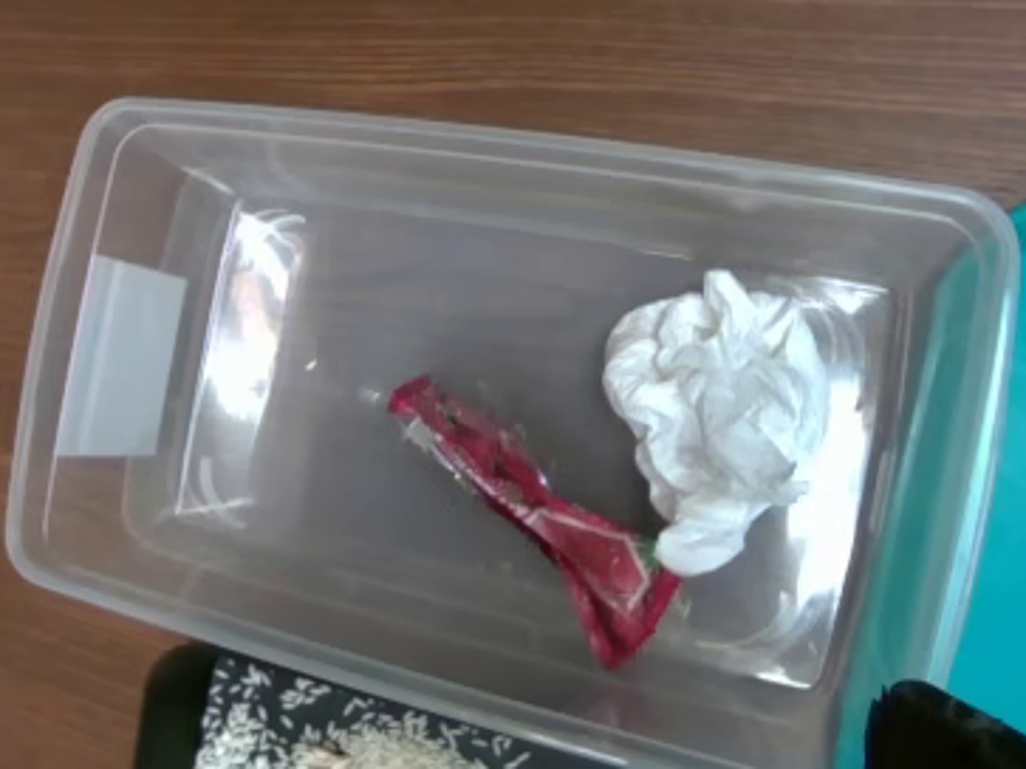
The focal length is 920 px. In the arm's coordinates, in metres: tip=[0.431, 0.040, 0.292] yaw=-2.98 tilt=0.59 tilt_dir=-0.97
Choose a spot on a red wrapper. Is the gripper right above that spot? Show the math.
Red wrapper: pixel (620, 586)
Going straight down, the gripper lands at: (622, 530)
Gap right in the picture ≈ -0.002 m
Gap up in the picture ≈ -0.022 m
Picture right, in the arm's axes = (cos(yaw), sin(yaw)) = (cos(-2.98), sin(-2.98)) = (-0.987, -0.161)
Picture up, in the arm's axes = (-sin(yaw), cos(yaw)) = (0.161, -0.987)
Move = gap right × picture right + gap up × picture up = -0.002 × (-0.987, -0.161) + (-0.022) × (0.161, -0.987) = (-0.002, 0.022) m
Goal = tip + move = (0.431, 0.040) + (-0.002, 0.022) = (0.429, 0.062) m
Distance to move = √((-0.002)² + 0.022²) = 0.022 m
Lined up (within 0.02 m)? 0.022 ≥ 0.02, so no
